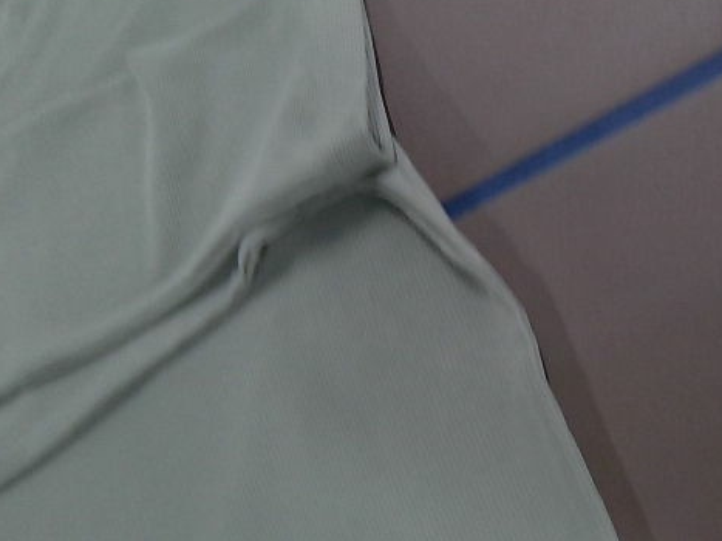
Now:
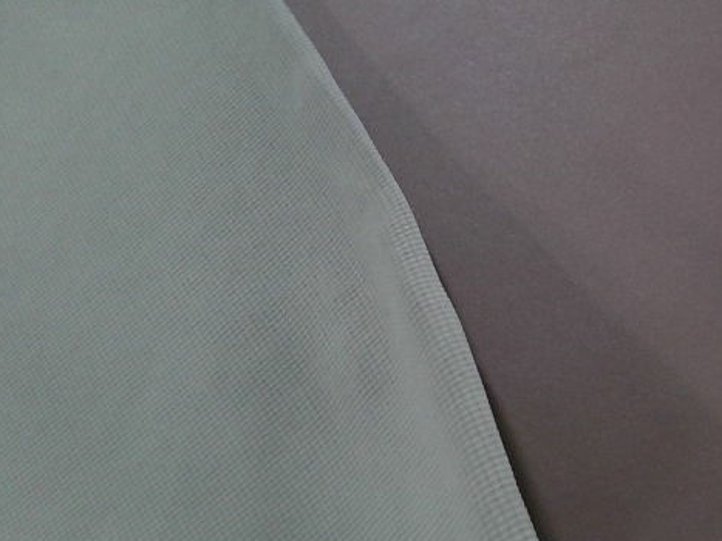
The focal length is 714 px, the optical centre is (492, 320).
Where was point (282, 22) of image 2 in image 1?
[570, 476]
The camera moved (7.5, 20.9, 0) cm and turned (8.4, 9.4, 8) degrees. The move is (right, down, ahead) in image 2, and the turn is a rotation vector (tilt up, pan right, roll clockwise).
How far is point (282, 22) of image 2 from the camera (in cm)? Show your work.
In image 1: (570, 476)
Lens distortion: small
Corrected for the turn = (570, 476) rotated by (-8.4, -9.4, -8) degrees = (483, 584)
Parallax in y = 584 - 22 = 562 px
Pixels from centre = 584 - 320 = 264 px
Depth = (focal length · move down - pixels from centre · move ahead) / parallax = (714 · 20.9 - 264 · 0) / 562 = (14922.6 - 0) / 562 = 14922.6 / 562 = 26.6 cm
